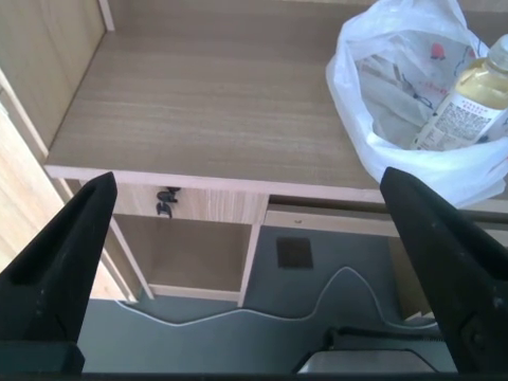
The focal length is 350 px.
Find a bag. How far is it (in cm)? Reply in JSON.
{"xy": [409, 47], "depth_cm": 53.5}
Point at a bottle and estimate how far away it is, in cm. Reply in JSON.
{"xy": [486, 91], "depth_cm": 35.2}
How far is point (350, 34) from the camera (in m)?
0.491
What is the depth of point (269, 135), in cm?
48.5
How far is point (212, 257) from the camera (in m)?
0.987
